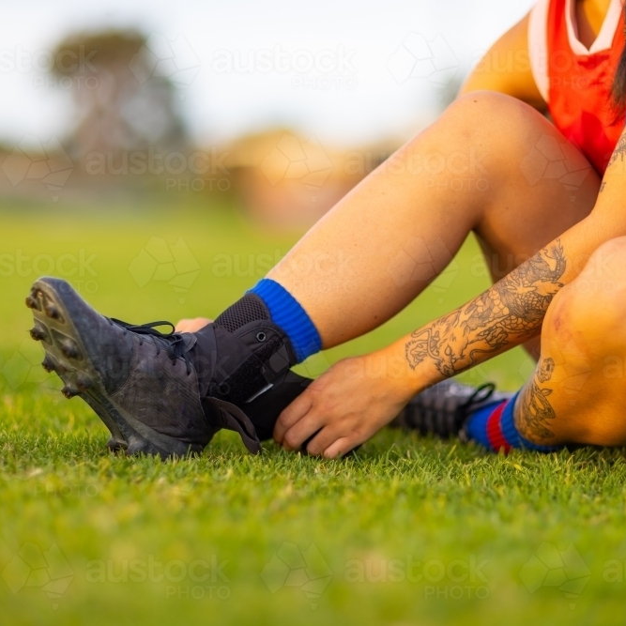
I want to know how far the boot sole studs located at (90, 378) is from point (577, 126). In feet, please.
around 2 feet

Which is farther away in this picture, point (465, 201) or the boot sole studs located at (90, 378)?
point (465, 201)

For this image, determine the depth of point (584, 46). In feet, please.
around 5 feet

point (56, 330) further than 3 feet from cam
yep

Estimate the distance from the camera to point (577, 126). In feet, please.
around 5 feet

Between point (56, 330) and point (584, 46), how far is it? In feet, please.
around 2 feet

